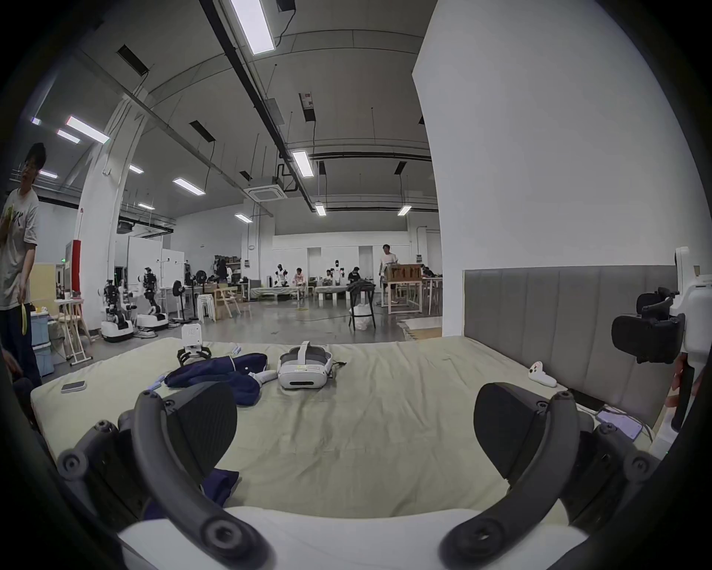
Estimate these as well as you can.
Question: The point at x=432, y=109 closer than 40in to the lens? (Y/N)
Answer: N

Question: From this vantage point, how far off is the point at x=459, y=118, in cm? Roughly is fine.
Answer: approximately 100cm

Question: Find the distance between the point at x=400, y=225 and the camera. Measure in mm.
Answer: approximately 7000mm

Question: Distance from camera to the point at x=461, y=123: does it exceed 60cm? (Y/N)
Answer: Y

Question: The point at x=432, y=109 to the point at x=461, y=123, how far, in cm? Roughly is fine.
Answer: approximately 59cm

